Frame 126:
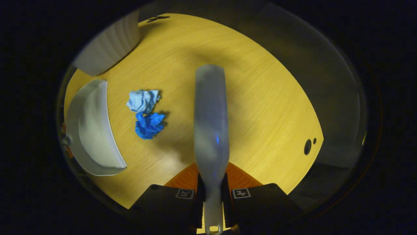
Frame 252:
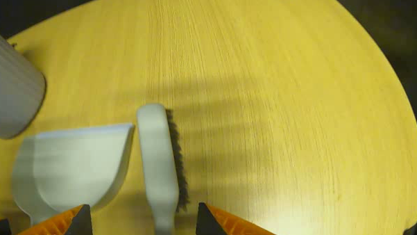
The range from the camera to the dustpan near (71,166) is 25.2 centimetres.
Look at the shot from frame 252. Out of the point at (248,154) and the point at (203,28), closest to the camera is the point at (248,154).
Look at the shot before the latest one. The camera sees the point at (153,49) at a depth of 13.3 centimetres.
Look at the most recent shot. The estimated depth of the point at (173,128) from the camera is 28.4 centimetres.
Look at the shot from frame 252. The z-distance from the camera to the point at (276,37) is 35.2 centimetres.
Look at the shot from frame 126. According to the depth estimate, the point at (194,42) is 14.5 centimetres from the camera.
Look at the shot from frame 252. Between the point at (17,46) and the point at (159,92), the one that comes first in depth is the point at (159,92).
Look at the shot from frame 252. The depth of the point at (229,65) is 32.9 centimetres.
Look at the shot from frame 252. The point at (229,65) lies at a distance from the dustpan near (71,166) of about 28.5 centimetres.
